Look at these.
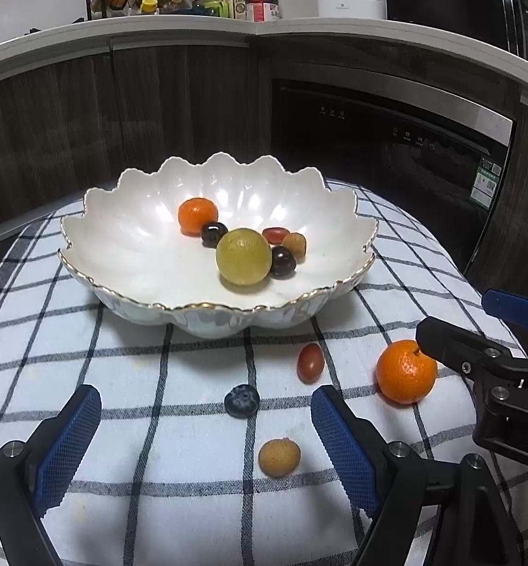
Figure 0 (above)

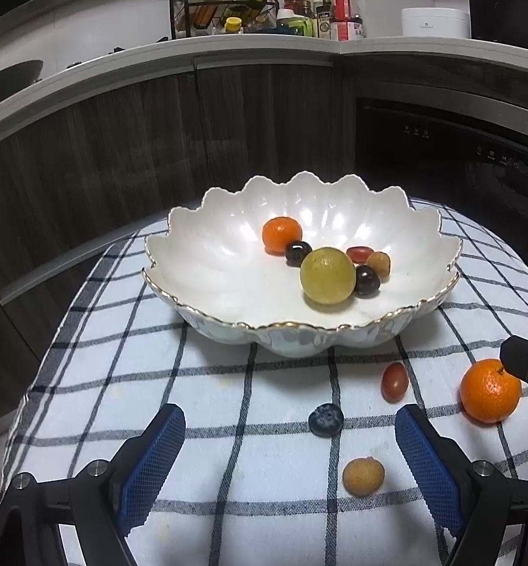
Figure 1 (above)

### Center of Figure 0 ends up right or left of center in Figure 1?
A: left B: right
B

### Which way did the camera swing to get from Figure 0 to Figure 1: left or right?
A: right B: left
B

